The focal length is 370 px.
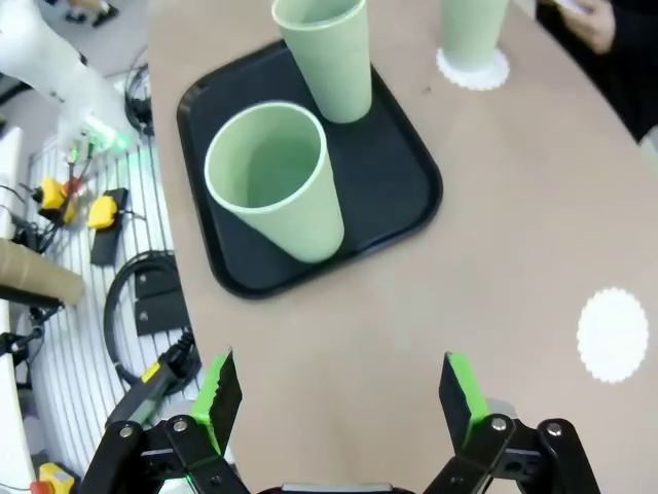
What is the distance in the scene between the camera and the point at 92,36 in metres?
2.051

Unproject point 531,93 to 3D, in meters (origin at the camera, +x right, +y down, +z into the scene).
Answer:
(0.254, -0.207, 0.390)

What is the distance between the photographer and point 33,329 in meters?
0.536

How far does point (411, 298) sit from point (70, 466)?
2.342ft

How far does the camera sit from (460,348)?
13.14 inches

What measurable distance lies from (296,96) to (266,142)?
0.197 meters

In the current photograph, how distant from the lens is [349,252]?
374 mm

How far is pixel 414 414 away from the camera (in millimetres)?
325

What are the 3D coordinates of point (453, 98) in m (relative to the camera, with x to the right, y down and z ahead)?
(0.150, -0.193, 0.405)

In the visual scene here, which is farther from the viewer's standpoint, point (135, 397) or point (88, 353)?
point (88, 353)

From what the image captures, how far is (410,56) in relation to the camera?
0.433m

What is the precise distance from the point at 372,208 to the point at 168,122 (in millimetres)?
327

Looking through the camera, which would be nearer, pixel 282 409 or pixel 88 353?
pixel 282 409

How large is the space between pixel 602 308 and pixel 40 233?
3.204 ft

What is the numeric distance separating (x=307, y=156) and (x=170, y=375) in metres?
0.382

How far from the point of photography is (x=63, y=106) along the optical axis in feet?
1.802

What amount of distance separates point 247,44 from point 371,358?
478 mm

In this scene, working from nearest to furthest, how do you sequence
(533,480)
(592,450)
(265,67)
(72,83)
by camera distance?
(533,480)
(592,450)
(265,67)
(72,83)

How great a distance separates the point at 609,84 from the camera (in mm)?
458

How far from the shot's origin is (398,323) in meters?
0.351

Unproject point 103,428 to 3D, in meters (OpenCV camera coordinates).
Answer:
(-0.406, 0.306, 0.526)

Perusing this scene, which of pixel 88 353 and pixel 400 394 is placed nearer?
pixel 400 394

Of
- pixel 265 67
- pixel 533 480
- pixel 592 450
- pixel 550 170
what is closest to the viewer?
pixel 533 480
